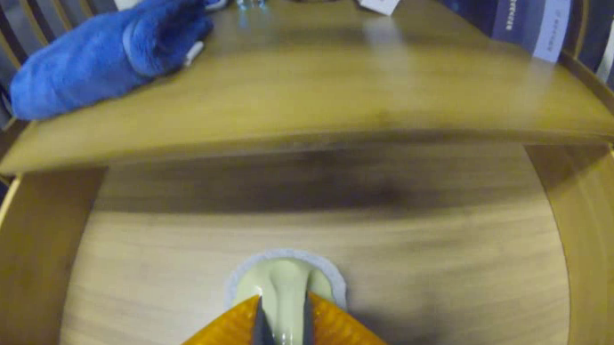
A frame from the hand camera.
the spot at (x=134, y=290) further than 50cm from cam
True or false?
False
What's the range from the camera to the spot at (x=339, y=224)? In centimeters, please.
Looks like 23.6cm.
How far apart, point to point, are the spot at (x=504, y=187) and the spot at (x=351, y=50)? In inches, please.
approx 8.3in
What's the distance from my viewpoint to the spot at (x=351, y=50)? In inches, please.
I'd estimate 7.4in.
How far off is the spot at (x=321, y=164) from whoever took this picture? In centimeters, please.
Close to 27.7cm.
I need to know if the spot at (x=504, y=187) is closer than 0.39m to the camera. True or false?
True
